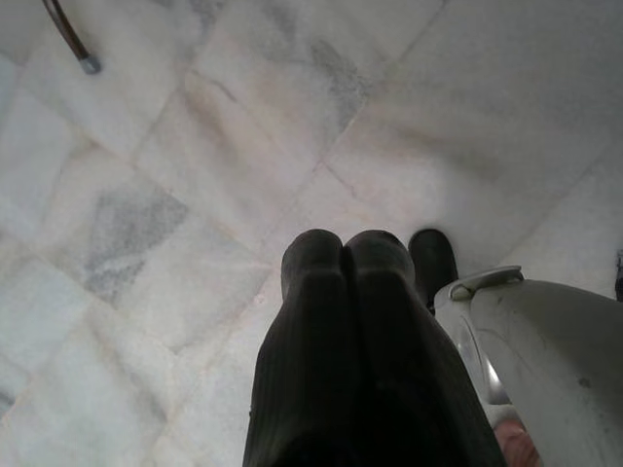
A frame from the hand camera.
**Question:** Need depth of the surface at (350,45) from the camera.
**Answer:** Around 60.8 cm.

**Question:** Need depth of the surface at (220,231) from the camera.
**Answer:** Around 67.0 cm.

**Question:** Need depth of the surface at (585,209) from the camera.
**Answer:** Around 58.1 cm.

